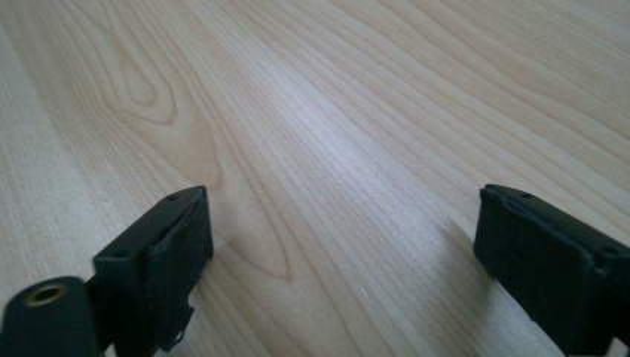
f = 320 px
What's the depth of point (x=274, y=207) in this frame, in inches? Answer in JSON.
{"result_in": 4.2}
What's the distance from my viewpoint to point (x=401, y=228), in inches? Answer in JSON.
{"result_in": 4.1}
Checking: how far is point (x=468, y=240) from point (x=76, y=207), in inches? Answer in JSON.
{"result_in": 5.1}
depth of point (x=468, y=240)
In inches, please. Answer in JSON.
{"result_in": 4.0}
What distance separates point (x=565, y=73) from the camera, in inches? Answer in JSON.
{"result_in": 5.4}
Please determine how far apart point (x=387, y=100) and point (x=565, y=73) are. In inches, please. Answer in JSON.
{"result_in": 3.2}
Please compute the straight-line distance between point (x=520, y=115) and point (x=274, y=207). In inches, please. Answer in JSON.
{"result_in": 4.0}
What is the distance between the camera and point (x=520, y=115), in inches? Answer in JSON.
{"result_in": 5.0}
